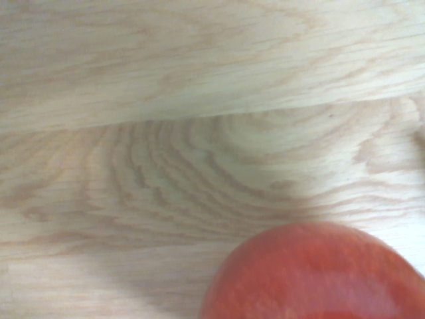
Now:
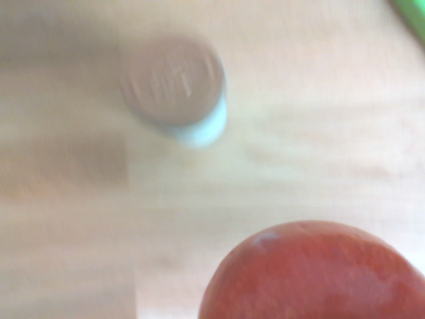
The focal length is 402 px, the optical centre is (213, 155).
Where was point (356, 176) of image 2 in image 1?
out of view
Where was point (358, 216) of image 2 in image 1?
out of view
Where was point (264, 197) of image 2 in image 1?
out of view
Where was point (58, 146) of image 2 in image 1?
out of view
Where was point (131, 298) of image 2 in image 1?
out of view
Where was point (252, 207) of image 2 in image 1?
out of view
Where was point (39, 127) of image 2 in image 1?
out of view
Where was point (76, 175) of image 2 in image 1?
out of view
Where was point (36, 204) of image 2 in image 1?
out of view
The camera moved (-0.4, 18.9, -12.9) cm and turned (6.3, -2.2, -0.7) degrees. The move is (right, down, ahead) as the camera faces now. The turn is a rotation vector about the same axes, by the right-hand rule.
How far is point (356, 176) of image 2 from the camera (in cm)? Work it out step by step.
Same point in image 1: out of view, so can't triangulate
Depth by eye ≈ 28.0 cm
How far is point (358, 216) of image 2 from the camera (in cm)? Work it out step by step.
Same point in image 1: out of view, so can't triangulate
Depth by eye ≈ 27.9 cm
